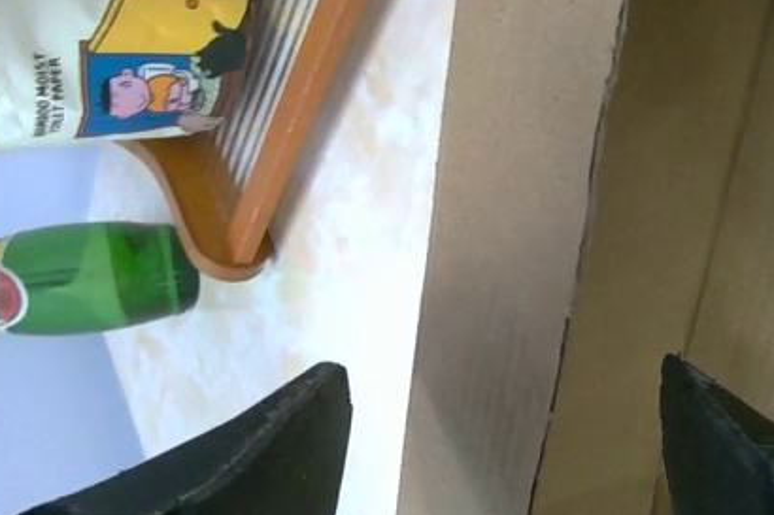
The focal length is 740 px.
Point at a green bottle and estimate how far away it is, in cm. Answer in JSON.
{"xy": [78, 278], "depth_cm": 42.6}
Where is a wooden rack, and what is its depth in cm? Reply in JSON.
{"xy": [225, 180], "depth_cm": 40.5}
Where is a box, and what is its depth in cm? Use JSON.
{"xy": [761, 132], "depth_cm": 18.6}
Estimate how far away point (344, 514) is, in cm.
37.5
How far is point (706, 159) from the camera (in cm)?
18.7
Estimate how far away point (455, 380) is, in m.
0.139
